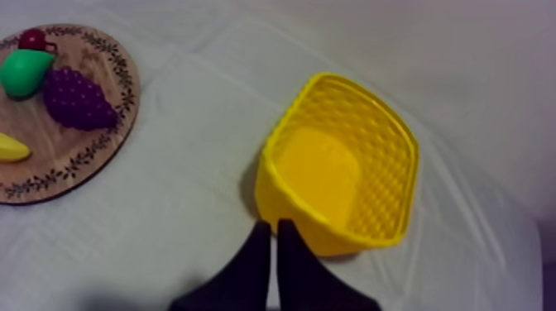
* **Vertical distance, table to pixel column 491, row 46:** 21.8 cm
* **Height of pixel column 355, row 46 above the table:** 4.3 cm
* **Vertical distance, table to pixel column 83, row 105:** 3.9 cm
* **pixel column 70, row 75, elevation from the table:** 4.8 cm
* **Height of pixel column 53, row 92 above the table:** 4.1 cm
